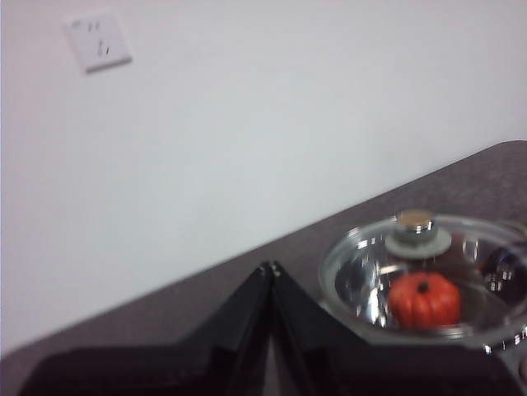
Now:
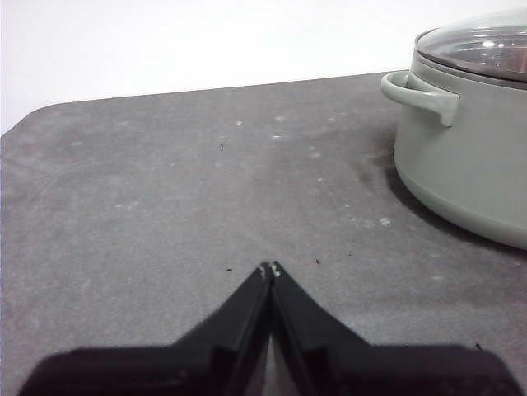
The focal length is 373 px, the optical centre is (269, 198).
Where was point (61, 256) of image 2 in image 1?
out of view
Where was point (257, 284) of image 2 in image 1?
on the gripper
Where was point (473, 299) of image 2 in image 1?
out of view
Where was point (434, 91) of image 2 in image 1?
hidden
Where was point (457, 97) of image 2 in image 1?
hidden
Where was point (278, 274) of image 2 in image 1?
on the gripper
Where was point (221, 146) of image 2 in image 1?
hidden
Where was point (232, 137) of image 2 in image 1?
hidden
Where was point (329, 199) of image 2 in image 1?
out of view
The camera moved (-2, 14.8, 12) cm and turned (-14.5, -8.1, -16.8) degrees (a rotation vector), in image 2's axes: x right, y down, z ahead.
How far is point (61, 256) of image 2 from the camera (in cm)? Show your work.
Match in image 1: out of view, so can't triangulate
Depth ≈ 33.3 cm
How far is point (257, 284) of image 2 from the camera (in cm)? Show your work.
Match in image 1: it moves with the camera, so can't triangulate
Depth ≈ 11.0 cm
